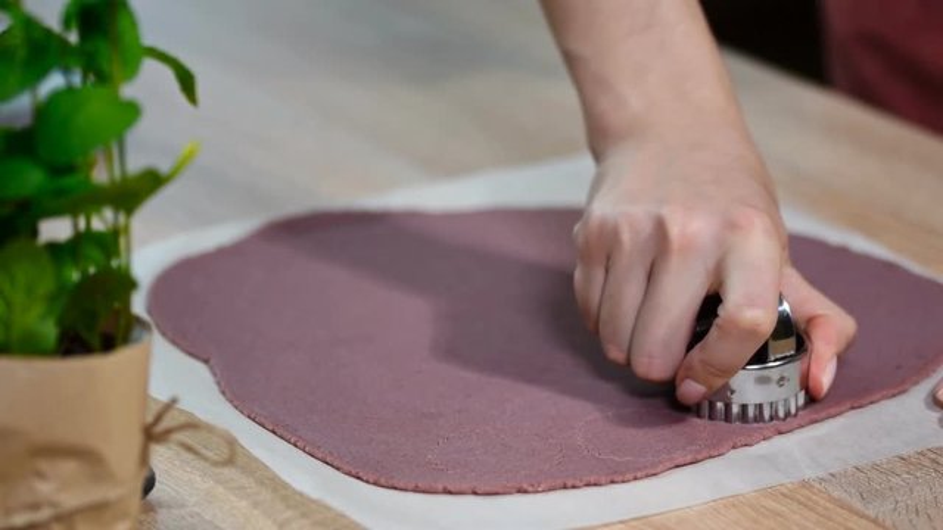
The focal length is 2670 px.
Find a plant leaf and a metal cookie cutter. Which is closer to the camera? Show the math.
Plant leaf: pixel (81, 122), depth ≈ 99.8 cm
Metal cookie cutter: pixel (759, 374), depth ≈ 125.9 cm
Depths: 99.8 < 125.9
Answer: plant leaf
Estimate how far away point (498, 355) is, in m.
1.34
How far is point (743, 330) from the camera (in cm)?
122.5
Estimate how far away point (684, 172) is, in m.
1.29
